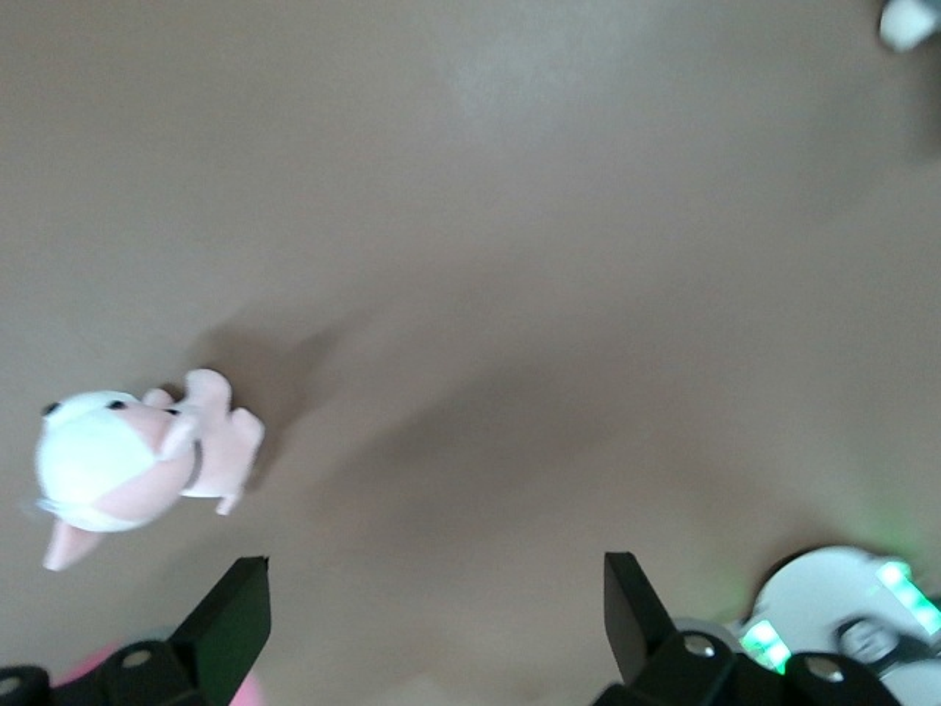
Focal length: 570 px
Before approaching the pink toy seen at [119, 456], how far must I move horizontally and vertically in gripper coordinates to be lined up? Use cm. You'd move 24.9 centimeters to the left and 4.5 centimeters down.
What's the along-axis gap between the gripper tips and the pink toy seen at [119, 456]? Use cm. 25.3 centimeters along the approach axis.
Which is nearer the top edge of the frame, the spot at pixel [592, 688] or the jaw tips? The jaw tips are closer to the top edge than the spot at pixel [592, 688].
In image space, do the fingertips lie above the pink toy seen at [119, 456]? No.
